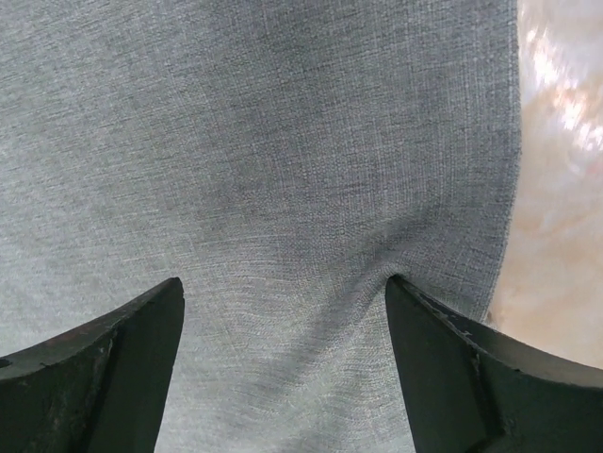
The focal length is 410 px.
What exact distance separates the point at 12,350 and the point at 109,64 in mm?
184

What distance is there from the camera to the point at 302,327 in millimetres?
167

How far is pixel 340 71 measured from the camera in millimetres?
120

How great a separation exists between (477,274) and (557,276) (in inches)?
1.00

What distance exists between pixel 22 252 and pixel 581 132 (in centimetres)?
22.4

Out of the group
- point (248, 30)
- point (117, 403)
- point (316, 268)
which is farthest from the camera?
point (316, 268)

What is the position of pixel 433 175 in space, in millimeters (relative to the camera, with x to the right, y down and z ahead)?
(41, -16, 127)

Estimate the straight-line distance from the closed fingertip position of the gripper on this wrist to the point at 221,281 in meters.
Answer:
0.03

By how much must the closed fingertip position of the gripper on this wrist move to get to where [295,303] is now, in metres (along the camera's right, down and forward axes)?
(0.003, 0.009, 0.013)

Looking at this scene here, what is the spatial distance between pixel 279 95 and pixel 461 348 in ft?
0.29

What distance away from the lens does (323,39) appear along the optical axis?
0.12 m

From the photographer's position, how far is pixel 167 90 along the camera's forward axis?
0.440ft

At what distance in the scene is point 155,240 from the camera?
166 millimetres

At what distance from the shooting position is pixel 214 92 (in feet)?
0.43

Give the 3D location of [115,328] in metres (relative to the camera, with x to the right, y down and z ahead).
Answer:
(-0.042, 0.023, 0.092)

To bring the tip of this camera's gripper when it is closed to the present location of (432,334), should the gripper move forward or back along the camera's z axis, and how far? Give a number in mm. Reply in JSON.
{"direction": "back", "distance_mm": 47}

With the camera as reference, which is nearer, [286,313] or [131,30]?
[131,30]

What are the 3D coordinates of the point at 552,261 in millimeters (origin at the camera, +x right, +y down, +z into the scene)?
(82, 12, 133)

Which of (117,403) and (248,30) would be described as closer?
(117,403)

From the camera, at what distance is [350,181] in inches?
5.32

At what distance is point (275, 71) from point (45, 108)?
0.292 feet

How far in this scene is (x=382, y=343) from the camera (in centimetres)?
16.2

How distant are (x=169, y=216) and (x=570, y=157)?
0.449 ft

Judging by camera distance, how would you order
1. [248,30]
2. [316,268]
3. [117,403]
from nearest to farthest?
1. [117,403]
2. [248,30]
3. [316,268]

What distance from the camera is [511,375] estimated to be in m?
0.07

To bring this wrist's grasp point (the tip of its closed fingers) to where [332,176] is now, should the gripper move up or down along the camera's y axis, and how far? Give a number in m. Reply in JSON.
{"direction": "up", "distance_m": 0.038}

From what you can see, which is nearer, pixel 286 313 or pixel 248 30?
pixel 248 30
